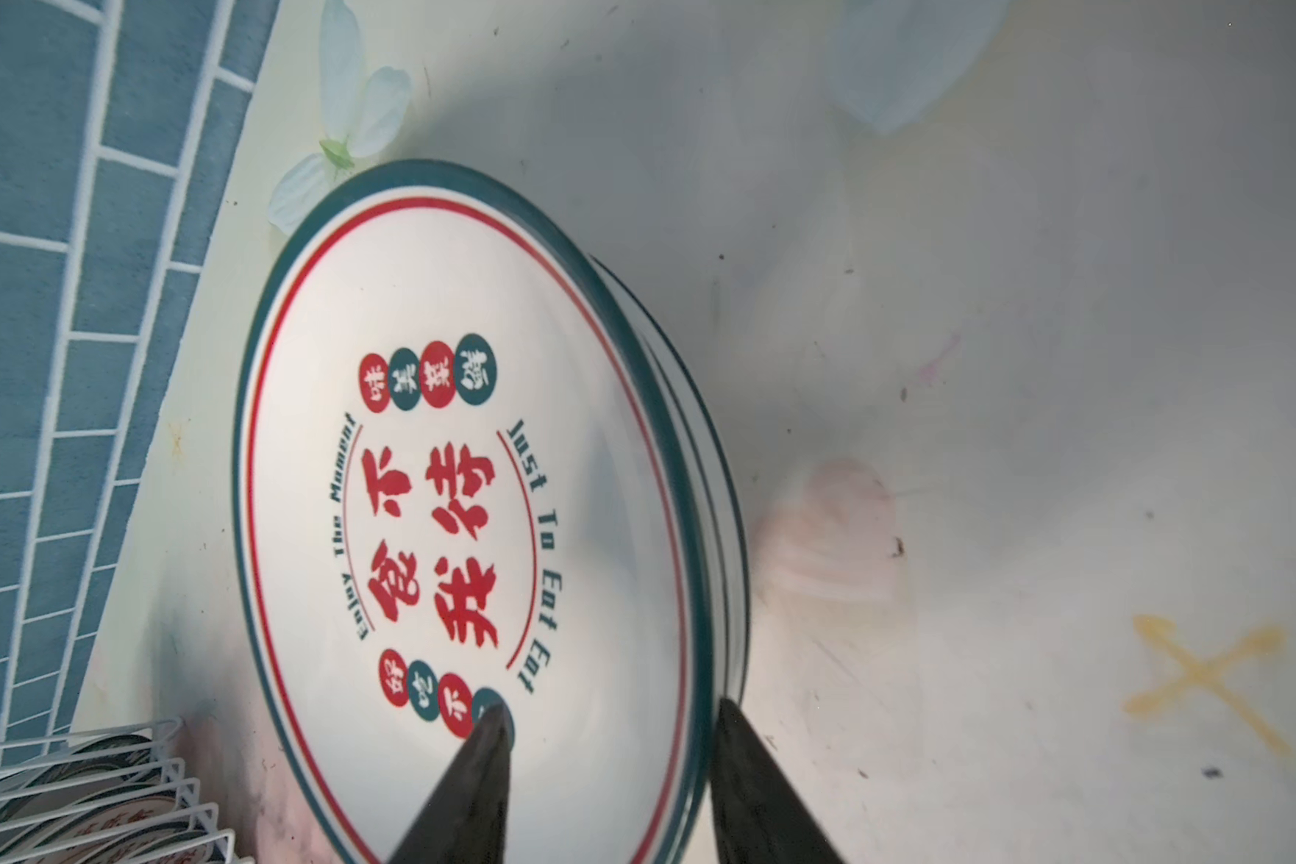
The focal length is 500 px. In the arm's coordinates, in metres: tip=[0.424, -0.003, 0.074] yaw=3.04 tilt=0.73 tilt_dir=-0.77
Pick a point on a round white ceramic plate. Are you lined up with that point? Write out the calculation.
Round white ceramic plate: pixel (469, 537)
Going straight down, the gripper lands at: (637, 692)
Error right in the image ≈ -0.063 m
Error up in the image ≈ 0.023 m
Image right, in the arm's axes = (cos(yaw), sin(yaw)) = (cos(3.04), sin(3.04)) = (-0.995, 0.101)
Image up, in the arm's axes = (-sin(yaw), cos(yaw)) = (-0.101, -0.995)
Move = error right × image right + error up × image up = -0.063 × (-0.995, 0.101) + 0.023 × (-0.101, -0.995) = (0.060, -0.029) m
Target = tip + move = (0.424, -0.003) + (0.060, -0.029) = (0.484, -0.032) m
Distance to move = √(0.060² + (-0.029)²) = 0.067 m
Lined up (within 0.02 m)? 0.067 ≥ 0.02, so no
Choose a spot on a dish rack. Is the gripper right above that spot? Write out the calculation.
Dish rack: pixel (72, 798)
Going straight down, the gripper lands at: (637, 692)
Error right in the image ≈ -0.376 m
Error up in the image ≈ -0.155 m
Image right, in the arm's axes = (cos(yaw), sin(yaw)) = (cos(3.04), sin(3.04)) = (-0.995, 0.101)
Image up, in the arm's axes = (-sin(yaw), cos(yaw)) = (-0.101, -0.995)
Move = error right × image right + error up × image up = -0.376 × (-0.995, 0.101) + (-0.155) × (-0.101, -0.995) = (0.390, 0.116) m
Target = tip + move = (0.424, -0.003) + (0.390, 0.116) = (0.814, 0.113) m
Distance to move = √(0.390² + 0.116²) = 0.407 m
Lined up (within 0.02 m)? 0.407 ≥ 0.02, so no
